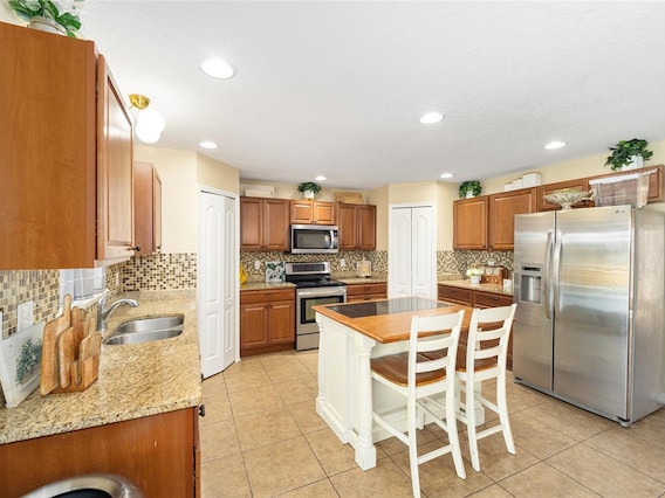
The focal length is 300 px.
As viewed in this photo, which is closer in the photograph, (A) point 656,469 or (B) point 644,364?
(A) point 656,469

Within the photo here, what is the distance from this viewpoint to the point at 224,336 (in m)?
3.45

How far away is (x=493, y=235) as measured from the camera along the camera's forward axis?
3964 mm

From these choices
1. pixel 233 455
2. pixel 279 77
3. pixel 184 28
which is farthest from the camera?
pixel 233 455

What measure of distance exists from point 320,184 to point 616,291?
145 inches

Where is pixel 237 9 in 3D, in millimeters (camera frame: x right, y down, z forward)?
(-394, -984, 1218)

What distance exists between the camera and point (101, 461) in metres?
0.99

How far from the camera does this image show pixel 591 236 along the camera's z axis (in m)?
2.60

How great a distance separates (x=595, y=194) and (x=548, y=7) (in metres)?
2.28

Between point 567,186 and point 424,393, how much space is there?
112 inches

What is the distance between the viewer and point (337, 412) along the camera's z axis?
2304 mm

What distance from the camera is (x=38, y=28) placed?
929 mm

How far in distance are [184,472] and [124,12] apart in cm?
185

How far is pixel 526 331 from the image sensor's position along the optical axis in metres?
3.05

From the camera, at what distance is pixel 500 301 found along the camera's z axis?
3493 mm

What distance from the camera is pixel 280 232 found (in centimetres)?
434

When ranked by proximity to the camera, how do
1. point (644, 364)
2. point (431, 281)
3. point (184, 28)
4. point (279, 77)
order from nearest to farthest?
point (184, 28) → point (279, 77) → point (644, 364) → point (431, 281)

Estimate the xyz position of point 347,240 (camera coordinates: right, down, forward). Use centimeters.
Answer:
(23, -14, 486)

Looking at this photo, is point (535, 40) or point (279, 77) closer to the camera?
point (535, 40)

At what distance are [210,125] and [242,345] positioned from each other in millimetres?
2622

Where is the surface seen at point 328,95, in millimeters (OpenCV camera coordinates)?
(-30, -992, 1922)

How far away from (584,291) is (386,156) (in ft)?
7.21

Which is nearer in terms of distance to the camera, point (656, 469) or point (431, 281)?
point (656, 469)
